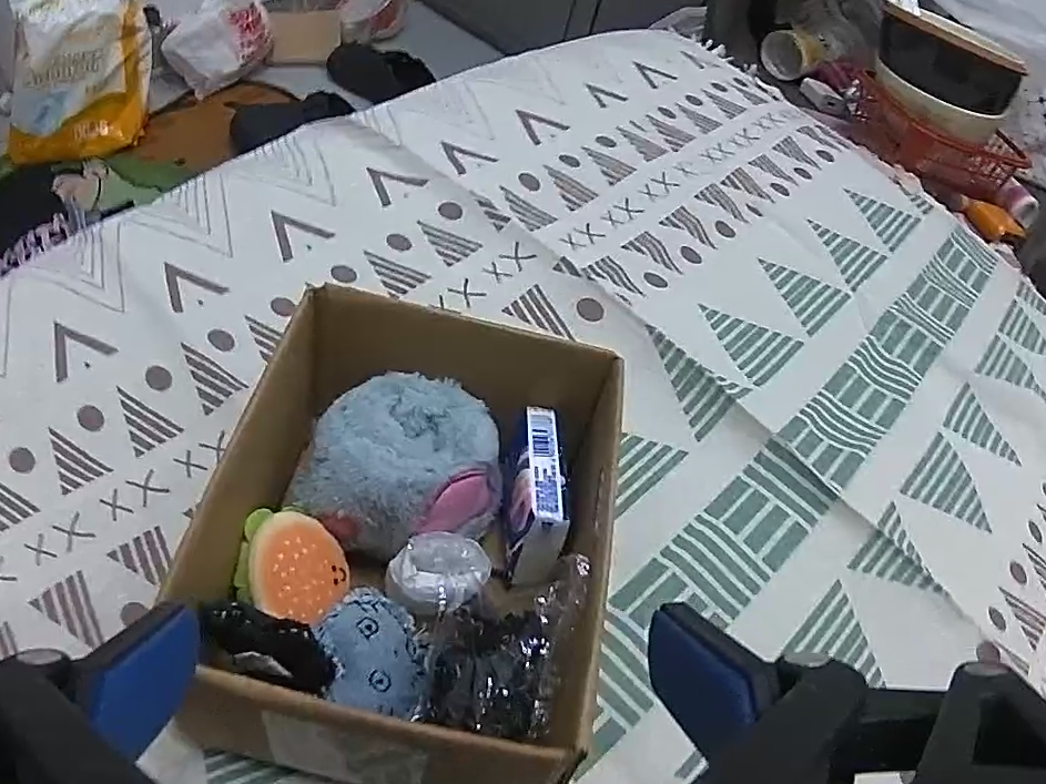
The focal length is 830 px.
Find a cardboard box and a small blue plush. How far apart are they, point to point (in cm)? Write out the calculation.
Cardboard box: pixel (344, 336), depth ≈ 40.0 cm
Small blue plush: pixel (399, 461), depth ≈ 35.5 cm
Gap across the image ≈ 6.5 cm
Depth gap = 40.0 − 35.5 = 4.5 cm
Distance = √(gap across the image² + depth gap²) = √(6.5² + 4.5²) = 7.9 cm
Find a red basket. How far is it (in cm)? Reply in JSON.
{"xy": [892, 131], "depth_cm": 67.8}
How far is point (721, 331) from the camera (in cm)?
52.7
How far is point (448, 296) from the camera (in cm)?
51.1
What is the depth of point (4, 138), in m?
1.226
